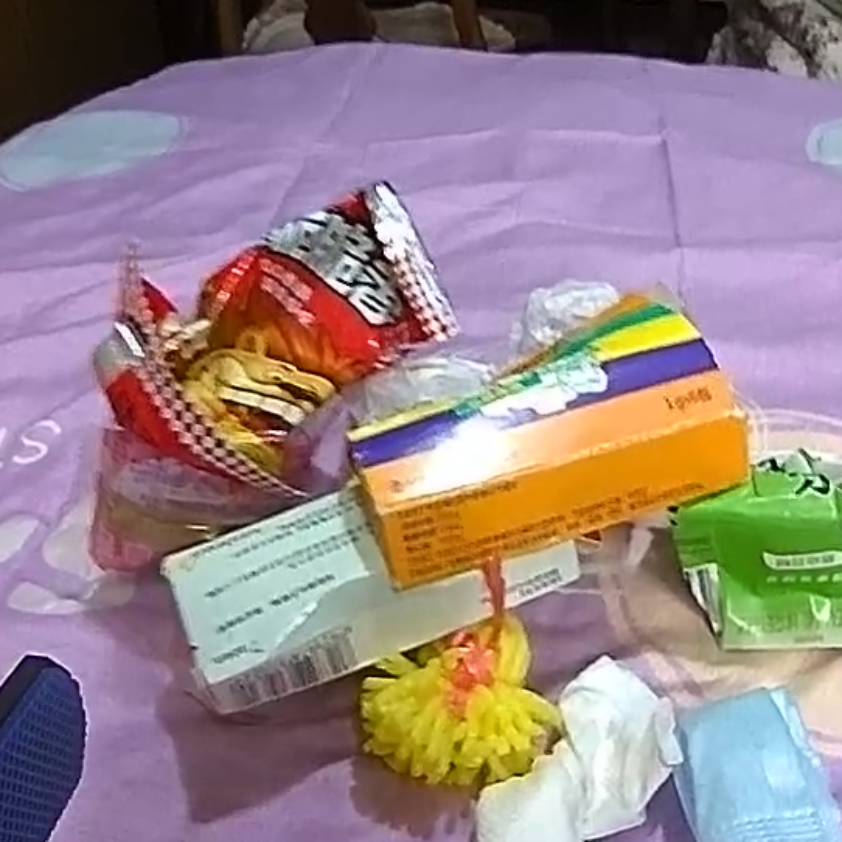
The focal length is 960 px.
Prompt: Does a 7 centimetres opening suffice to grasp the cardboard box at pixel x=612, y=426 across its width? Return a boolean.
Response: true

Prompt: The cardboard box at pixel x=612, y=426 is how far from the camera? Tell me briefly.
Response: The distance between the lens and the cardboard box at pixel x=612, y=426 is 24.4 centimetres.

